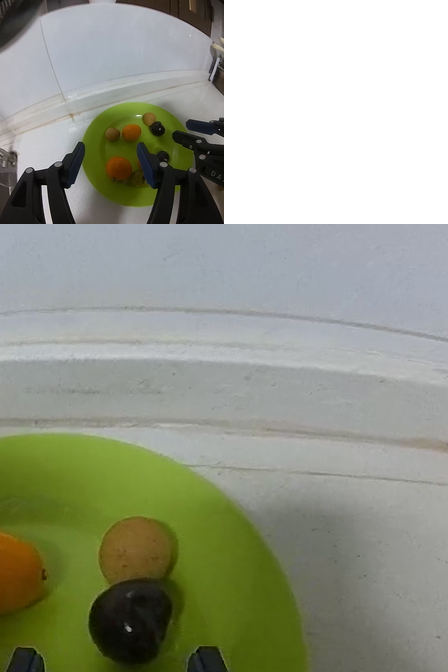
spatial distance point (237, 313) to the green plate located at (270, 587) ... 13.2 cm
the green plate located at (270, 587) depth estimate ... 17.7 cm
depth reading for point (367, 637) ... 18.7 cm
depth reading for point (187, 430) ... 26.5 cm
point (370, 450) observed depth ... 26.9 cm
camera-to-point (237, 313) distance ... 24.0 cm
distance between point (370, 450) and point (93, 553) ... 16.0 cm
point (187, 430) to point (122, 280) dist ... 8.6 cm
